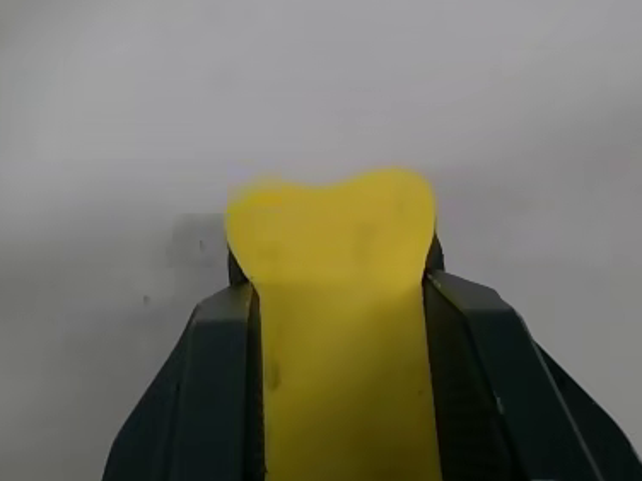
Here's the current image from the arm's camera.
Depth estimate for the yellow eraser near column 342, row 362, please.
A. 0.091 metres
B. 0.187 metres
A
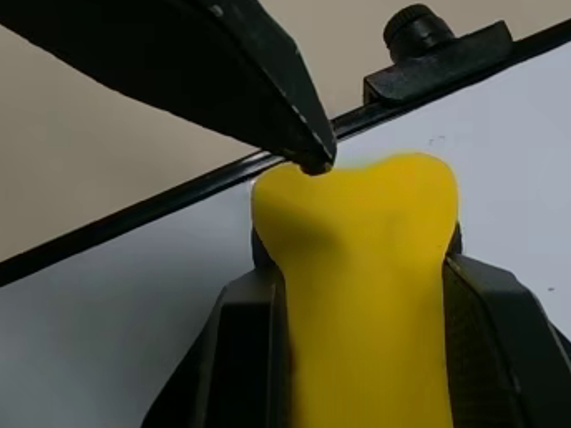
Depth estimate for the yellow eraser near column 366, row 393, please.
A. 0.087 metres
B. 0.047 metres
A
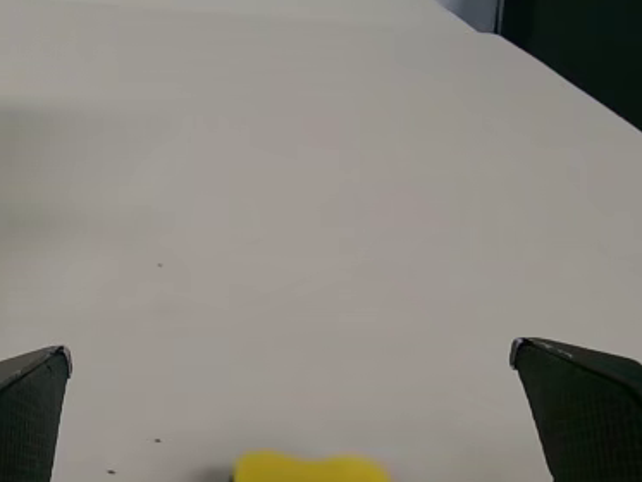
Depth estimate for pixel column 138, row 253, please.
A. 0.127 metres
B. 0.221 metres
B
